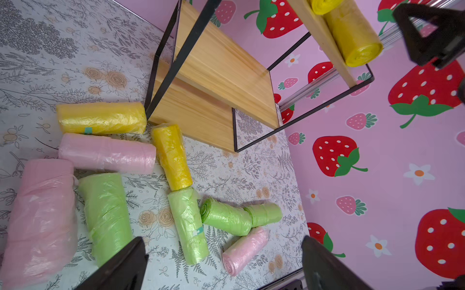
Jaw opening for the pink roll at pixel x=97, y=153? Give it in cm.

My estimate is 5.7 cm.

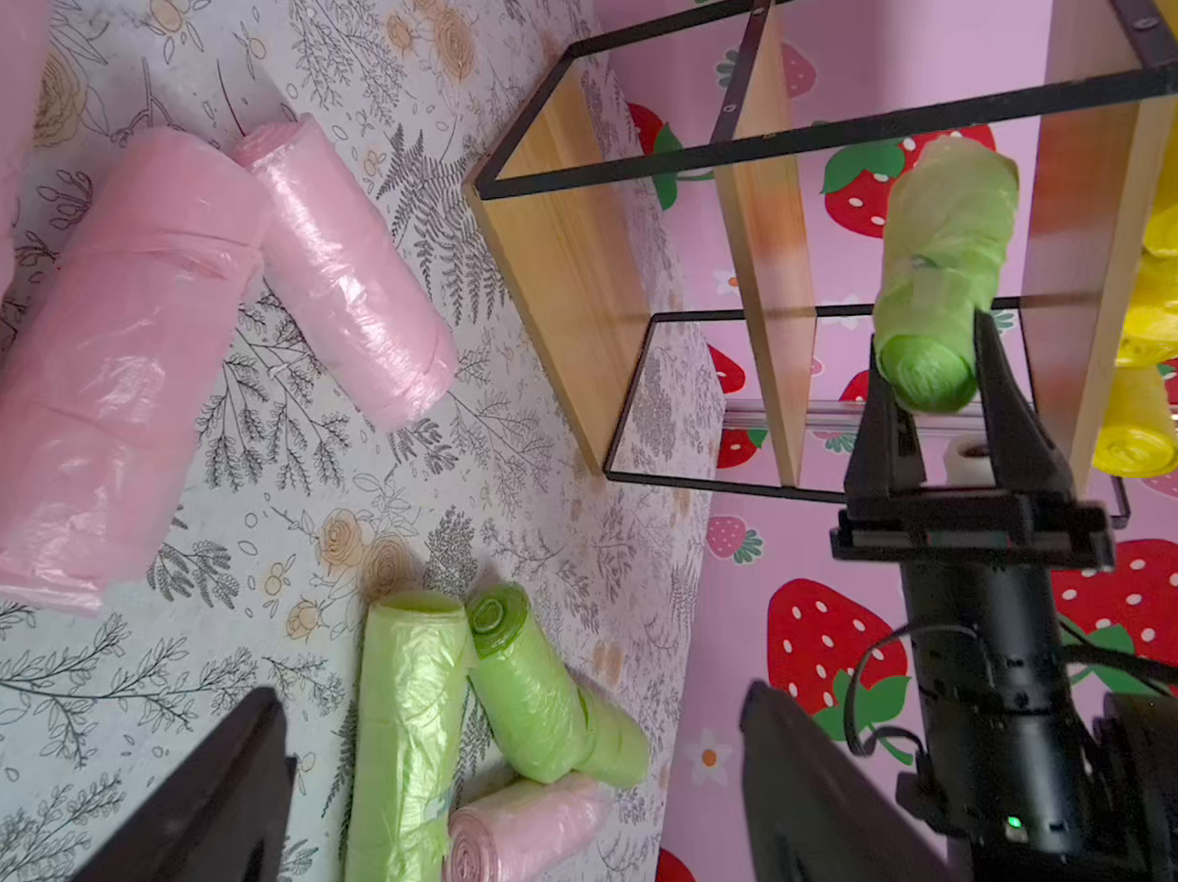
Jaw opening for the big pink roll at pixel x=336, y=272? Give it in cm.

My estimate is 5.3 cm.

